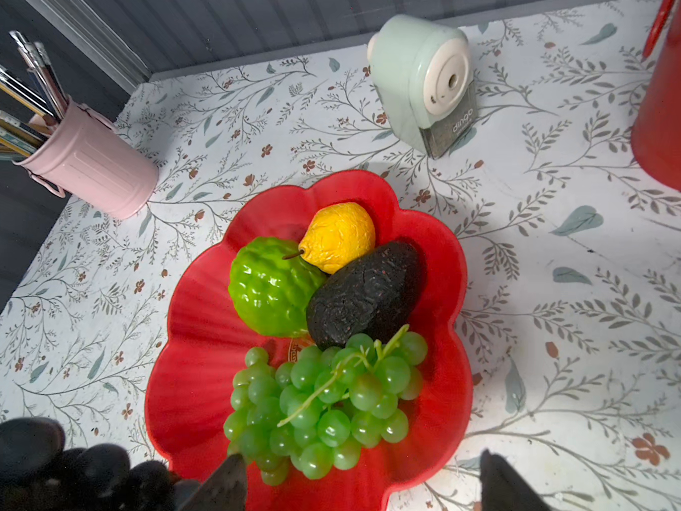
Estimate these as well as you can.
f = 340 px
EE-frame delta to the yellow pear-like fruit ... 1.4 cm to the left, 0.7 cm up, 16.4 cm forward.
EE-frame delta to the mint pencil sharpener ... 4.4 cm to the right, 9.7 cm up, 20.4 cm forward.
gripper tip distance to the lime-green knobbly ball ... 16.1 cm.
